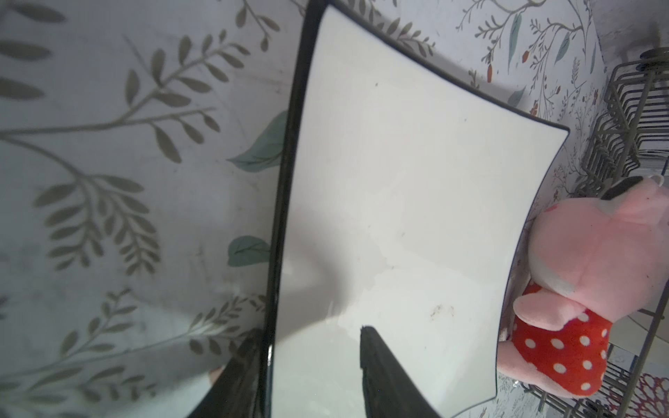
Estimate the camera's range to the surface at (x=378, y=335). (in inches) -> It's about 3.2 inches away.
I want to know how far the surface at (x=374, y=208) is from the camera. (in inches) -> 4.2 inches.
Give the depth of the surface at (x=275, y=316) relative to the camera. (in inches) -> 3.7 inches from the camera.
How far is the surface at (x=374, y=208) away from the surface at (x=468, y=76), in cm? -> Around 10.3 centimetres.
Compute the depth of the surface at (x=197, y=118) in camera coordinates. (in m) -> Its depth is about 0.071 metres.
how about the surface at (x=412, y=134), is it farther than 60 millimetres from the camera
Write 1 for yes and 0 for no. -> 1
